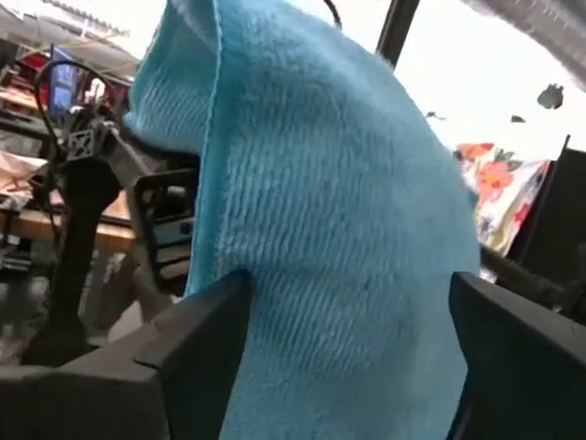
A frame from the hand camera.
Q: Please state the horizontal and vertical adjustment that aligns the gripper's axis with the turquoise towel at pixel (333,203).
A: left 0.006 metres / up 0.022 metres
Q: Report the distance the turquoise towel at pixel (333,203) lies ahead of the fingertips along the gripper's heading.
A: 0.013 metres
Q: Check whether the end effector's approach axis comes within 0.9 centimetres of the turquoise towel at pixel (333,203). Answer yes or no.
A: no
